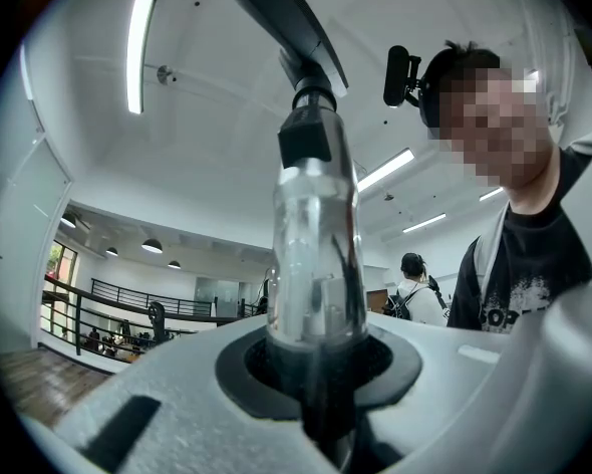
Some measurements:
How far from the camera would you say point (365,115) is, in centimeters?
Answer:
169.8 cm
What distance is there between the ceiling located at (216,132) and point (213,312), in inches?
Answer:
263.6 in
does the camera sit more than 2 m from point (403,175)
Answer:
Yes
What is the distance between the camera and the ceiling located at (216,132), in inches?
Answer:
80.4 in
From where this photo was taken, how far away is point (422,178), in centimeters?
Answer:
234.0 cm
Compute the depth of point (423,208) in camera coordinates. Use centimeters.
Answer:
310.1 cm
